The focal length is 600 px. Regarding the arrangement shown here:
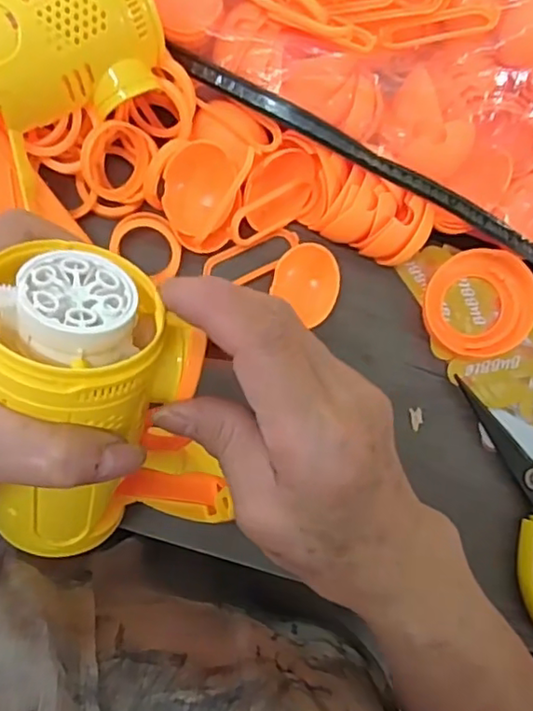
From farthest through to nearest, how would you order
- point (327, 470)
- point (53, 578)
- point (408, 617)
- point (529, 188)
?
point (529, 188), point (53, 578), point (408, 617), point (327, 470)

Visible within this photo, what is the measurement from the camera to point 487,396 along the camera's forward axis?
0.345 m

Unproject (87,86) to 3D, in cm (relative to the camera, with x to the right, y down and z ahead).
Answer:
(-7.8, -11.4, 27.8)

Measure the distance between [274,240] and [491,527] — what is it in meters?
0.202

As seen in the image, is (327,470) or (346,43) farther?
(346,43)

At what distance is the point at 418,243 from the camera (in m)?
0.331

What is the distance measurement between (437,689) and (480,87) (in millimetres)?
286

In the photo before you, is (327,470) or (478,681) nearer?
(327,470)

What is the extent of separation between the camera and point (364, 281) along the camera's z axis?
1.118ft

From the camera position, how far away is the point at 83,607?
22.4 centimetres

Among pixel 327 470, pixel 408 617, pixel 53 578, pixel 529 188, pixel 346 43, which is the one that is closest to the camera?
pixel 327 470

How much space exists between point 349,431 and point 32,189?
0.651ft

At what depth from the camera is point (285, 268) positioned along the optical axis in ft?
1.064

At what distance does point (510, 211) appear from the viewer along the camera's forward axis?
1.094 feet

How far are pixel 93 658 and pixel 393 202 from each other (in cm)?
24.9

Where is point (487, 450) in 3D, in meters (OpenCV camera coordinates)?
(0.125, 0.055, 0.341)

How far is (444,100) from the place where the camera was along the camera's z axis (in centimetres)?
33.0

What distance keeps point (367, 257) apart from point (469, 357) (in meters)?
0.080

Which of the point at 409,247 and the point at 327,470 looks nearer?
the point at 327,470

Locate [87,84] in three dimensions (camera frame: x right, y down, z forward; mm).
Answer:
(-78, -115, 278)

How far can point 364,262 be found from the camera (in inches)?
13.37

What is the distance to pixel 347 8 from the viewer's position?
317mm

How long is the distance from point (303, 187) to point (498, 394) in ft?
0.516
